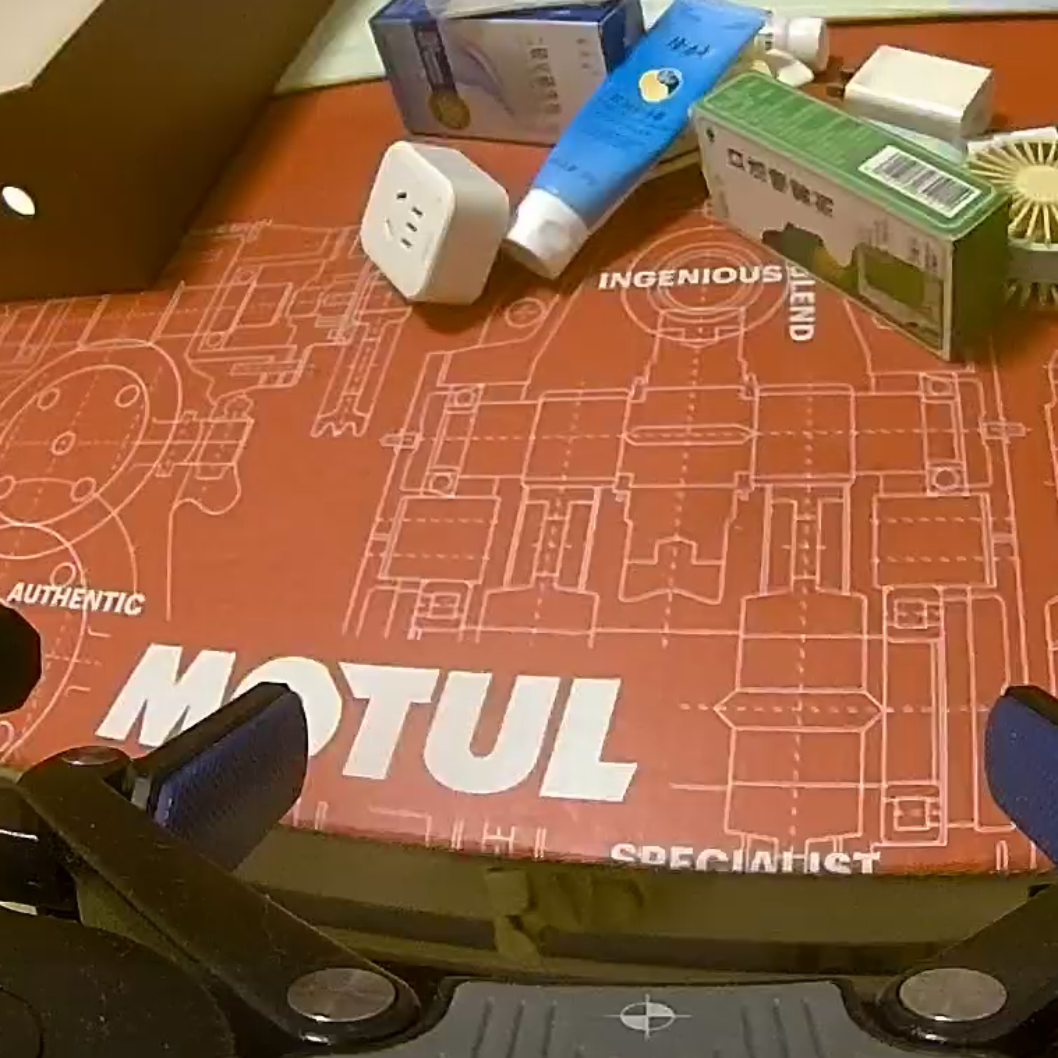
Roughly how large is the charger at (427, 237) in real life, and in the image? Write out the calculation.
Physical size ≈ 5.8 cm
Edge pixels: (405, 297), (460, 154)
Size in the image = √((460 − 405)² + (297 − 154)²) = 153 px
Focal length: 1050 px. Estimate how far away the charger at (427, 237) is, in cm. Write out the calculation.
Depth = focal length × physical size ÷ size in the image = 1050 × 5.8 ÷ 153 = 39.8 cm
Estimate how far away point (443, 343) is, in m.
0.39
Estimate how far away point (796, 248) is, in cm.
37.7
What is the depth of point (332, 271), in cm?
43.5
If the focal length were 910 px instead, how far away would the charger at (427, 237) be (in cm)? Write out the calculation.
Depth = focal length × physical size ÷ size in the image = 910 × 5.8 ÷ 153 = 34.5 cm
